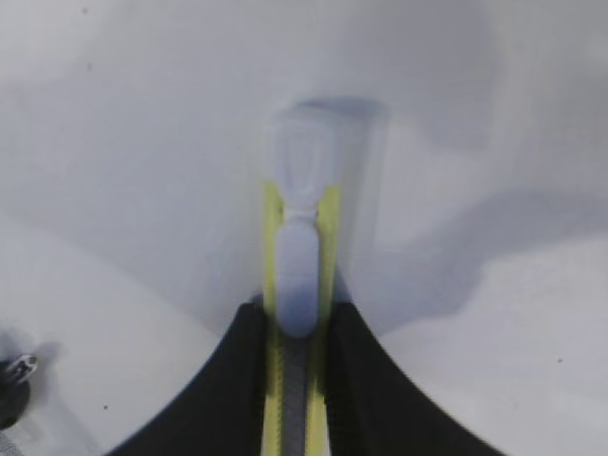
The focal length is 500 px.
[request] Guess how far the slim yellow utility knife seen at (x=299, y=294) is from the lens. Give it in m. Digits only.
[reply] 0.105
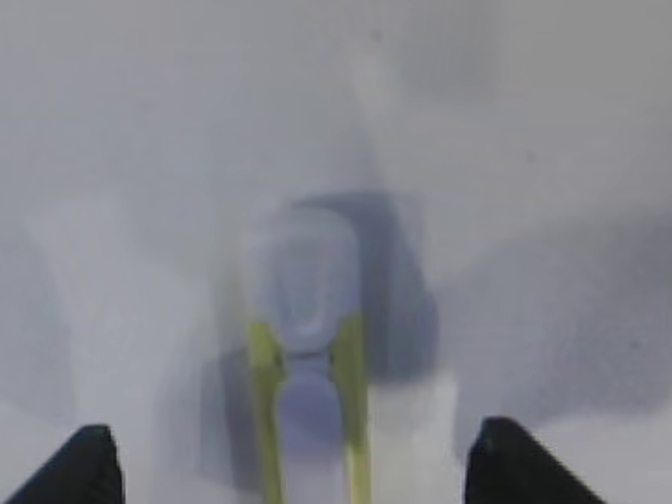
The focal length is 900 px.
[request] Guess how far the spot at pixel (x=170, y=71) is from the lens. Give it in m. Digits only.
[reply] 0.116
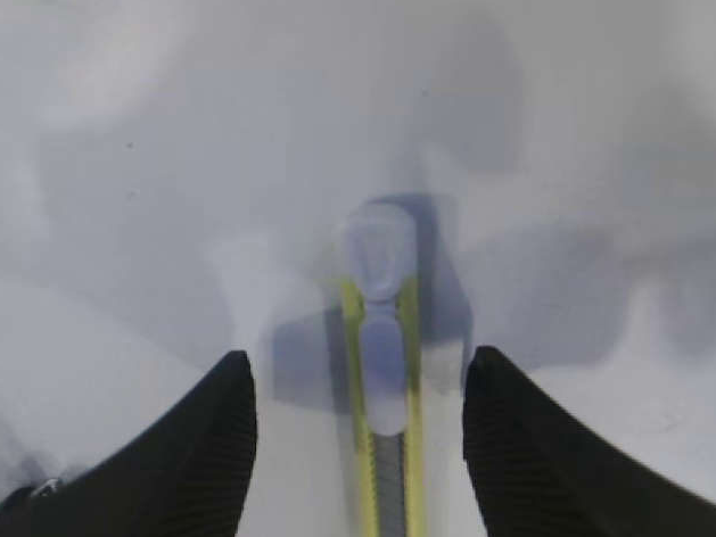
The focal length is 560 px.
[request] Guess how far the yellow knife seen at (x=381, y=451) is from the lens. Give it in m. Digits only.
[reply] 0.124
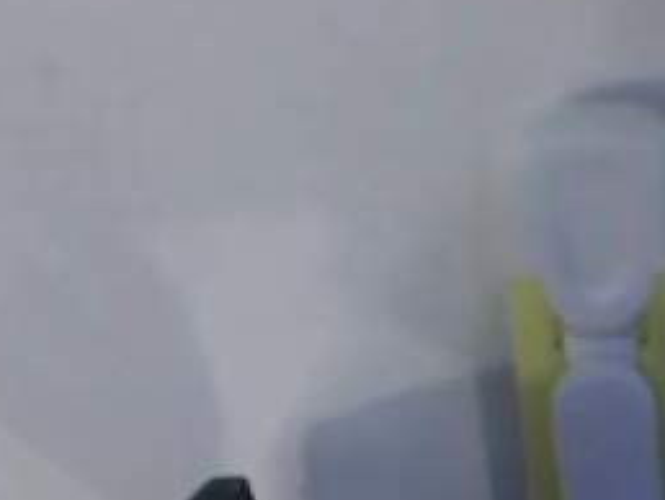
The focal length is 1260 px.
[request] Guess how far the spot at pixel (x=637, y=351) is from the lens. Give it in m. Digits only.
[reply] 0.106
